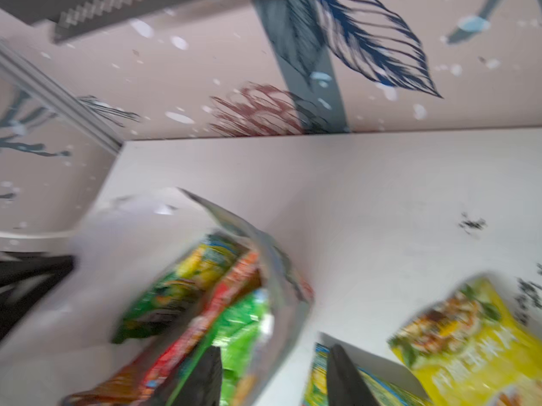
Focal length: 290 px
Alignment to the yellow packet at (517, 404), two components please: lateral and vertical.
right by 0.216 m; down by 0.183 m
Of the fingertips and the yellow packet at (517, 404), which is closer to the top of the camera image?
the fingertips
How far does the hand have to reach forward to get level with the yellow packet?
0.085 m
